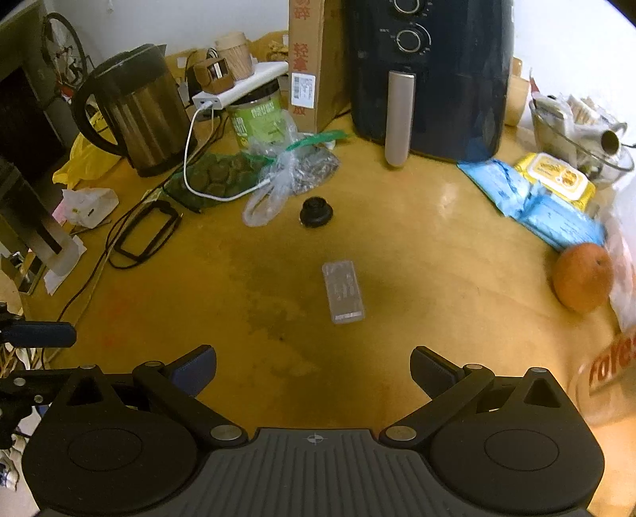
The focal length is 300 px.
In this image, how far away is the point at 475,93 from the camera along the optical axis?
0.983ft

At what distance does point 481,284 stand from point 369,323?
13.2 cm

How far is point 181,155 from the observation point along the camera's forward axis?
530 millimetres

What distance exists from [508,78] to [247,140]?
1.422 feet

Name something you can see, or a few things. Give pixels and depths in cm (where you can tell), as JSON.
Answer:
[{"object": "black knob", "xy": [315, 212], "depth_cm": 35.4}, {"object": "air fryer", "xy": [429, 76], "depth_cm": 30.2}, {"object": "kettle", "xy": [135, 111], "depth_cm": 42.5}, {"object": "small clear flat case", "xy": [343, 291]}, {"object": "orange", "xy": [582, 277]}]

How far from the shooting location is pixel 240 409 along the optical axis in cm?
24.9

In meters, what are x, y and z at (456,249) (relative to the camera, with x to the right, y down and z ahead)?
(0.164, -0.031, 0.316)

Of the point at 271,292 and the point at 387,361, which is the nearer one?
the point at 387,361

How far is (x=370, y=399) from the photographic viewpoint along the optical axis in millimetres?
240

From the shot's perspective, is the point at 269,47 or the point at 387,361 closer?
the point at 387,361

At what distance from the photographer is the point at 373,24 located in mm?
282

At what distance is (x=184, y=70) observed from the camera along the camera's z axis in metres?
0.91

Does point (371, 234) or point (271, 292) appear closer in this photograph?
point (271, 292)

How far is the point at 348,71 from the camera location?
0.40m

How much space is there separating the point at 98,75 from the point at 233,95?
11.38 inches

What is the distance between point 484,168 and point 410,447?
0.44 m

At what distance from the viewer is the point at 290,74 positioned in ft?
1.28

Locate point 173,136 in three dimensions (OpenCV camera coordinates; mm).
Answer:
(-284, -281, 503)
